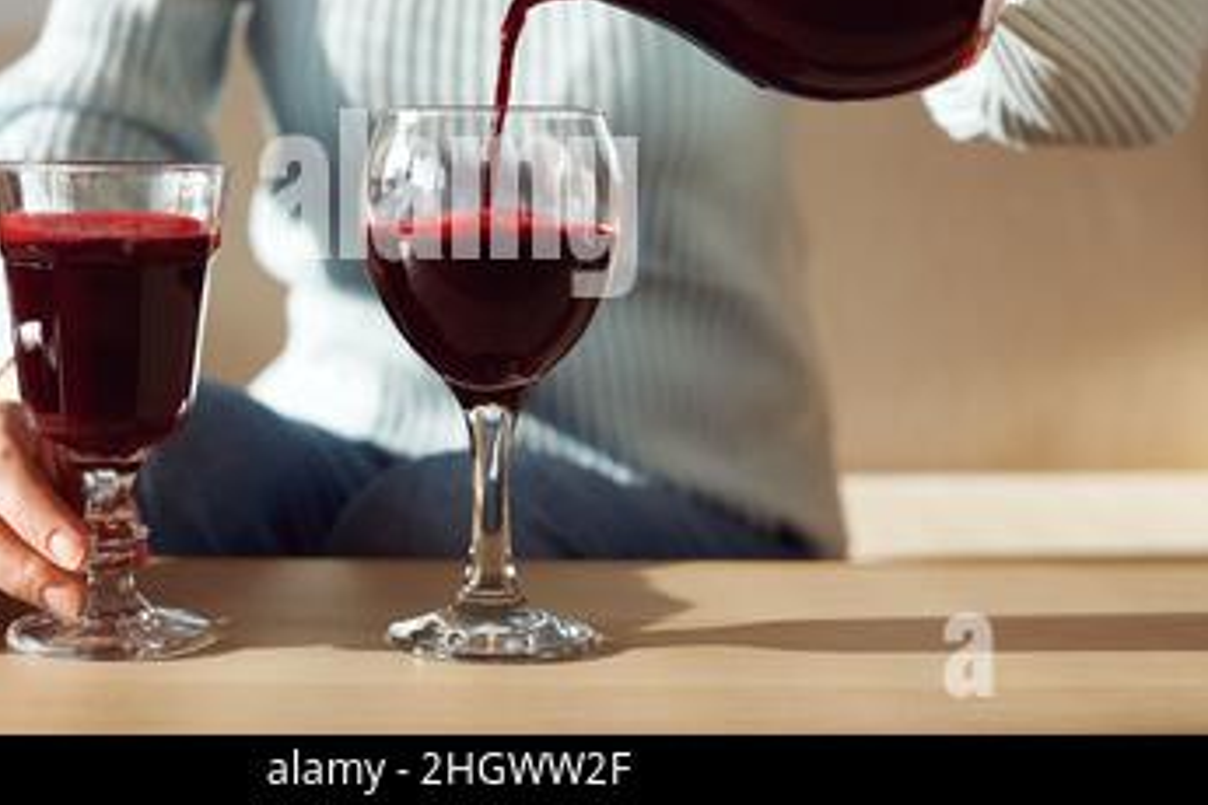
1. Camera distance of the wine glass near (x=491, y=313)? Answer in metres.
1.172
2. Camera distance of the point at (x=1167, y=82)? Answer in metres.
1.510
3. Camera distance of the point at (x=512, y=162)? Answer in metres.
1.166
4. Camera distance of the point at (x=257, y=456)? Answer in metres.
1.490
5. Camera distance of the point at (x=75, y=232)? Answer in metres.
1.168
